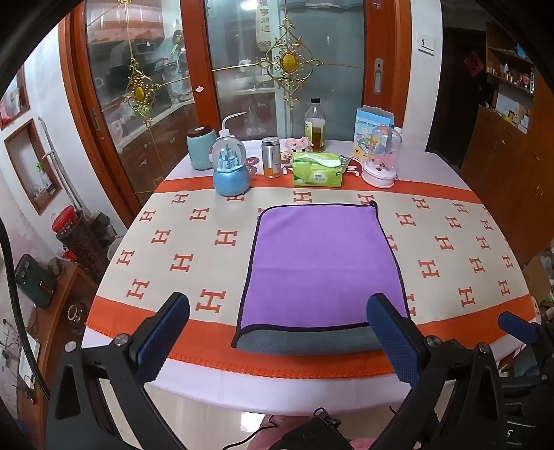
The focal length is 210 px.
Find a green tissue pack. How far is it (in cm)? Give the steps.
Pixel: (312, 169)
Edges: (292, 168), (344, 170)
Size in pixels = sqrt((344 - 292)^2 + (170 - 168)^2) = 52 px
Real size ≈ 13.6 cm
Distance = focal length * real size / size in pixels = 210 * 13.6 / 52 = 54.9 cm
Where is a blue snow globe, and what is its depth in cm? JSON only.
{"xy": [228, 152], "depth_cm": 50.3}
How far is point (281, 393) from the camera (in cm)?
24.6
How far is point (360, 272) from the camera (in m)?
0.374
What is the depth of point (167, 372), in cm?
26.2
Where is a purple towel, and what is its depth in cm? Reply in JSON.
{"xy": [318, 260], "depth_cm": 40.1}
